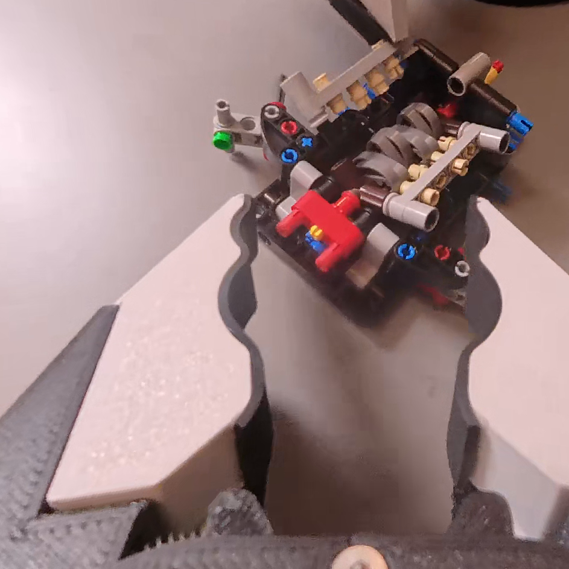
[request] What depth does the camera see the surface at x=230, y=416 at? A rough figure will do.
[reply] Around 8 cm
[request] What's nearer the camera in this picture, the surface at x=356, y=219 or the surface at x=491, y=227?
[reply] The surface at x=491, y=227
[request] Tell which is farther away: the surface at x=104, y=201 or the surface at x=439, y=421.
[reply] The surface at x=104, y=201
